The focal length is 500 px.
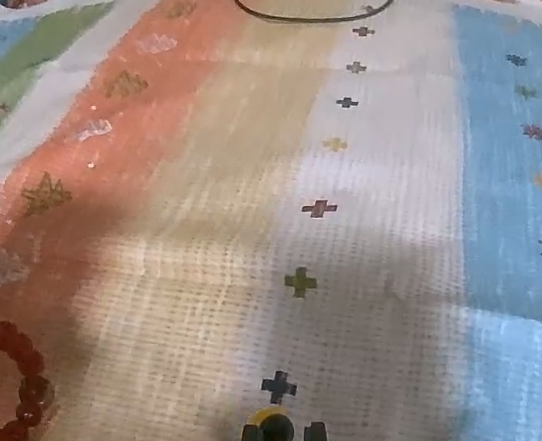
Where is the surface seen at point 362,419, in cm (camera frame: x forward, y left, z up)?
(20.4, -4.0, -8.7)

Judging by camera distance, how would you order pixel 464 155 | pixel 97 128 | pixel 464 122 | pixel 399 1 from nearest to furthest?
pixel 464 155 → pixel 464 122 → pixel 97 128 → pixel 399 1

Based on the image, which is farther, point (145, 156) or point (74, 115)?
point (74, 115)

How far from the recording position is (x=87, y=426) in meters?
0.22

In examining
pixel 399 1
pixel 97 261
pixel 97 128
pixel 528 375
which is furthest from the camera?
pixel 399 1

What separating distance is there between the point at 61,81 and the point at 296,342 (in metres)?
0.36

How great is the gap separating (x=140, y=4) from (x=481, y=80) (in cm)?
38.9

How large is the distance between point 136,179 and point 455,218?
0.21m

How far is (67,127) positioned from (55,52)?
17.3 cm

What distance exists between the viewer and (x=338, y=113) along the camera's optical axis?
35.6 cm

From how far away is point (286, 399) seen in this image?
0.708 ft

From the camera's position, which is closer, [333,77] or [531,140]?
[531,140]

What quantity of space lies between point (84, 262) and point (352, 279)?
15.8cm

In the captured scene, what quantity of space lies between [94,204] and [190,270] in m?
0.10

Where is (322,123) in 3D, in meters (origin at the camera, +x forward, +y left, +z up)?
(0.348, -0.036, 0.069)

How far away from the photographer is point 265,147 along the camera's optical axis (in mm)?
336

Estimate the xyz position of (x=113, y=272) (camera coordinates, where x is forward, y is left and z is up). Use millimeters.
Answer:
(277, 91, -28)

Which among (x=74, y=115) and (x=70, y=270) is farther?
(x=74, y=115)

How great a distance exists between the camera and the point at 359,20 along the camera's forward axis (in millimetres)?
459

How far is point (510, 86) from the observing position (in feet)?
1.24

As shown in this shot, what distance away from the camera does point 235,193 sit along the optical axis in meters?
0.31

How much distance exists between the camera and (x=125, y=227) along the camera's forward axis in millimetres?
300

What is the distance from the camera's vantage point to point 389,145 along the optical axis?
1.072 ft
